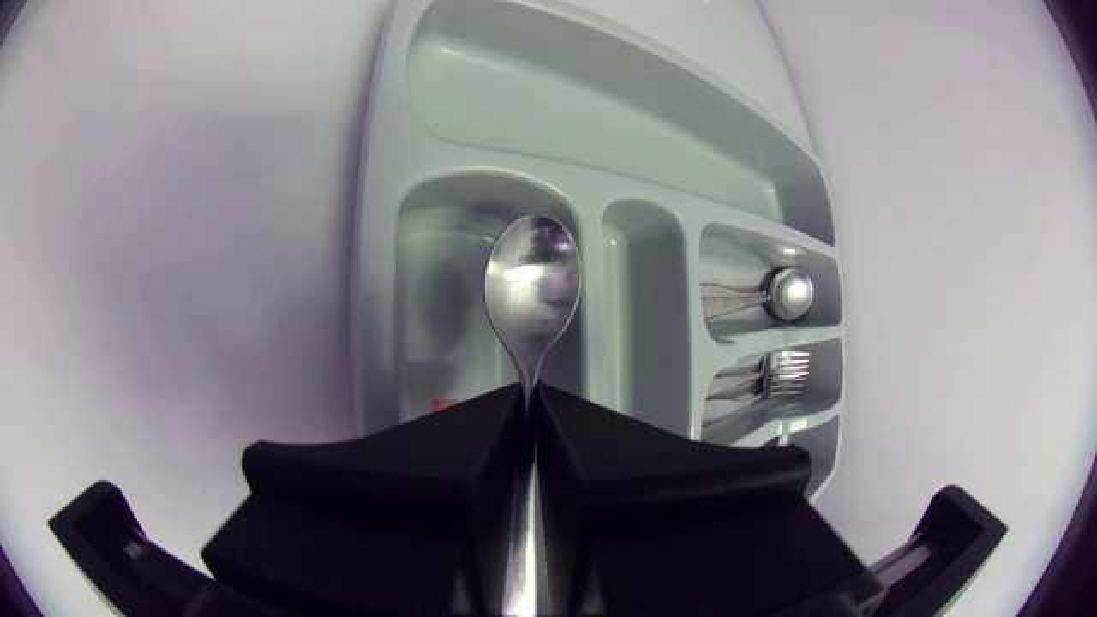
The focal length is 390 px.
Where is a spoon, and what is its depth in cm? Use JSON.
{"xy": [535, 271], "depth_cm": 10.7}
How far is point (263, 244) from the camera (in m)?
0.106
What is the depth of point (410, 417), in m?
0.126
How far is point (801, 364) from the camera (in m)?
0.268
